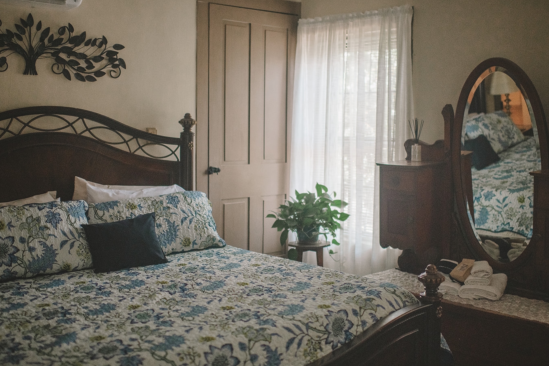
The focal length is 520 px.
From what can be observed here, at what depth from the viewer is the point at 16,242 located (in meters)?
2.52

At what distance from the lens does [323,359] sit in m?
1.88

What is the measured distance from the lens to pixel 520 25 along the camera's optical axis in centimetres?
326

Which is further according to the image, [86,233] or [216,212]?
[216,212]

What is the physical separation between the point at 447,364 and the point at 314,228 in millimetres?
1729

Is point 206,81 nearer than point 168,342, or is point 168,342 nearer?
point 168,342

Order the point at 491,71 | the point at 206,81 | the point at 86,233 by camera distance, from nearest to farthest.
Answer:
the point at 86,233, the point at 491,71, the point at 206,81

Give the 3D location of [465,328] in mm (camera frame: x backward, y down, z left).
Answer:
(-2892, 798, -1052)

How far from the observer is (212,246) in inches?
125

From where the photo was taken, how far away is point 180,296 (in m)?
2.23

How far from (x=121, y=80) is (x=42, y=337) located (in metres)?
2.24

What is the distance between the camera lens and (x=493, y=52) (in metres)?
3.39

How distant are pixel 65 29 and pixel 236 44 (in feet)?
4.41

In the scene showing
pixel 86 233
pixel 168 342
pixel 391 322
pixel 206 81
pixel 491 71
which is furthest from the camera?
pixel 206 81

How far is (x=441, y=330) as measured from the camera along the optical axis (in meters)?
3.02

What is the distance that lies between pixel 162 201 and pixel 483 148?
2036 millimetres

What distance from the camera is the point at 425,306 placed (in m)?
2.33

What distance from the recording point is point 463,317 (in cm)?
290

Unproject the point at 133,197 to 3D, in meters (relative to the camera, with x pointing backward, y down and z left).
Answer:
(-3.24, 0.09, 0.87)

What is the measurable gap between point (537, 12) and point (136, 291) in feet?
9.23

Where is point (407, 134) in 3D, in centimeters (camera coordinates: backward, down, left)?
(-386, -35, -98)

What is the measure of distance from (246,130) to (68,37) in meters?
1.52
